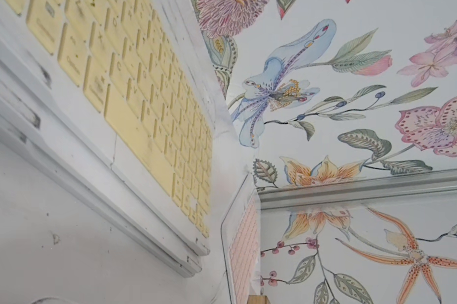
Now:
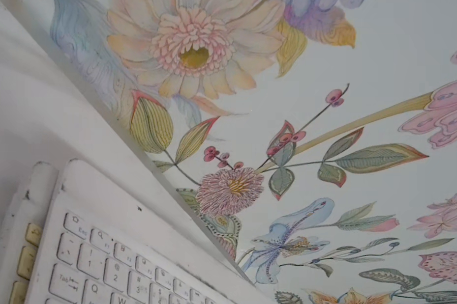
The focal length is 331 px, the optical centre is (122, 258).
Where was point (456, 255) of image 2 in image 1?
[432, 111]
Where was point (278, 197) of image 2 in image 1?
[282, 13]
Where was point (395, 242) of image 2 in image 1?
[381, 92]
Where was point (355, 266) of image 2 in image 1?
[336, 125]
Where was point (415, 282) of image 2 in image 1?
[387, 148]
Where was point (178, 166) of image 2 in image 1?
out of view
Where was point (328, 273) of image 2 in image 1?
[309, 135]
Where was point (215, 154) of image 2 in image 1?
out of view
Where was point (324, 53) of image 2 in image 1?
out of view
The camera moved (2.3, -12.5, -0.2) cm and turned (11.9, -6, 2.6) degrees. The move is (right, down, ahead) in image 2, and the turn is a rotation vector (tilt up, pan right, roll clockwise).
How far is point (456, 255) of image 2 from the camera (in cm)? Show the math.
Match in image 1: (432, 111)
Lens distortion: small, but non-square pixels can throw off triangulation
Depth by eye ≈ 48.5 cm
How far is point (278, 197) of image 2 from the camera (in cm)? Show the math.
Match in image 1: (282, 13)
Lens distortion: small, but non-square pixels can throw off triangulation
Depth by eye ≈ 42.3 cm
